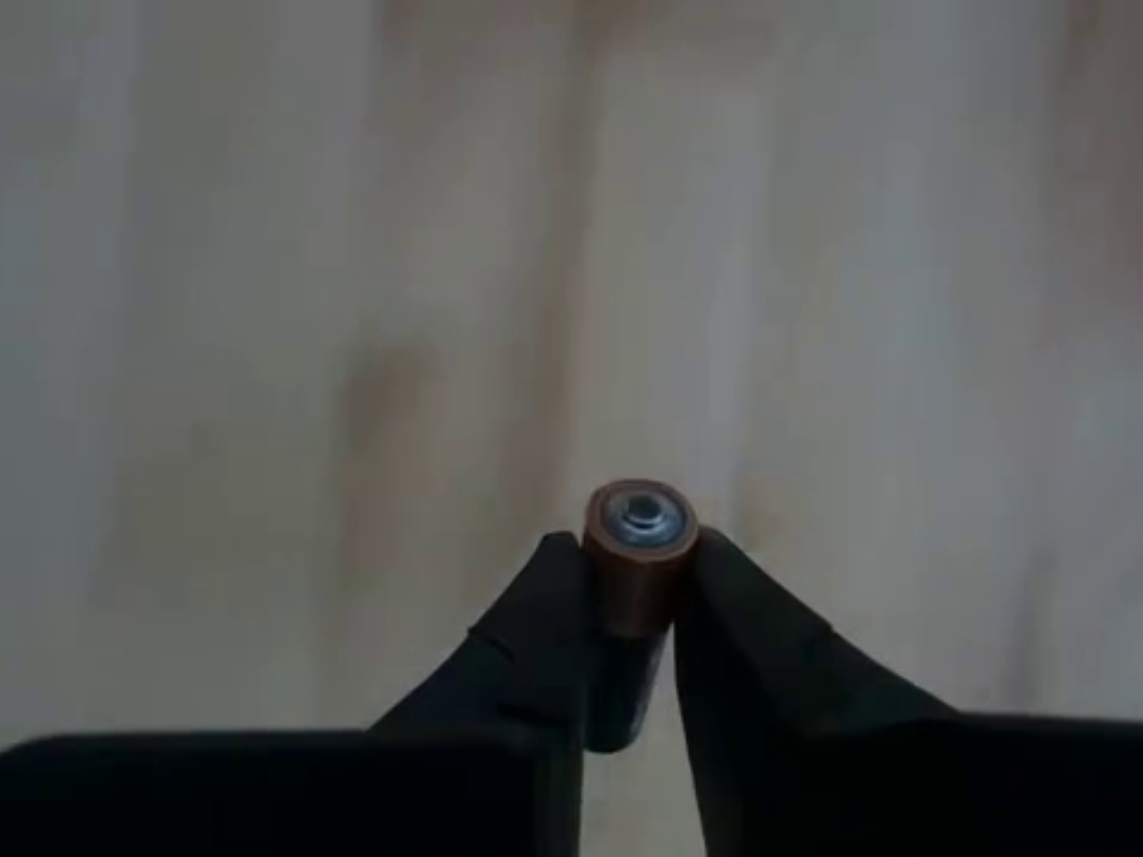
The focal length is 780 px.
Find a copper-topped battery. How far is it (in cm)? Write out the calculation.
Location: (641, 520)
Edge pixels: (625, 637), (648, 482)
Size in the image = sqrt((648 - 625)^2 + (637 - 482)^2) = 157 px
Actual size: about 2.2 cm
Depth = focal length * actual size / size in the image = 780 * 2.2 / 157 = 10.9 cm
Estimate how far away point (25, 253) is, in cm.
15.3
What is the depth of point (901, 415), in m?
0.198
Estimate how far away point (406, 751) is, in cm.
3.5
